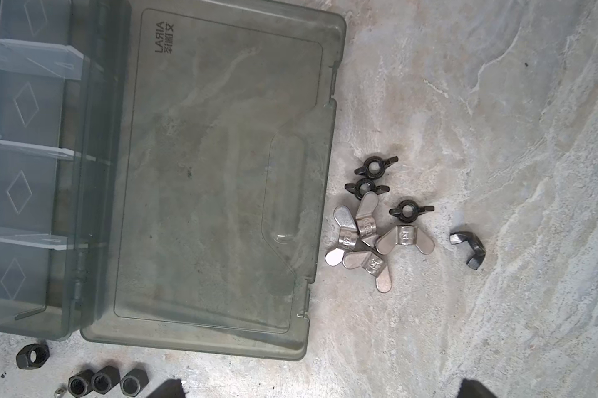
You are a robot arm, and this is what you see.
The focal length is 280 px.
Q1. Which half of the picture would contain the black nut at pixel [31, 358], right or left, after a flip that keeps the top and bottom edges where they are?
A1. right

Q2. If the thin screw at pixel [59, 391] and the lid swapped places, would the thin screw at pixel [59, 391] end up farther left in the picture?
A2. no

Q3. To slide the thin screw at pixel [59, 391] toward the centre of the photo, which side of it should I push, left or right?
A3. left

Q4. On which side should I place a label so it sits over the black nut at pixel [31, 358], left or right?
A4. left

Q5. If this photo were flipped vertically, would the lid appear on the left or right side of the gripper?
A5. left

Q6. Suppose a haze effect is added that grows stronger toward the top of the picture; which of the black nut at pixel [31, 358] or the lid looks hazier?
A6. the lid

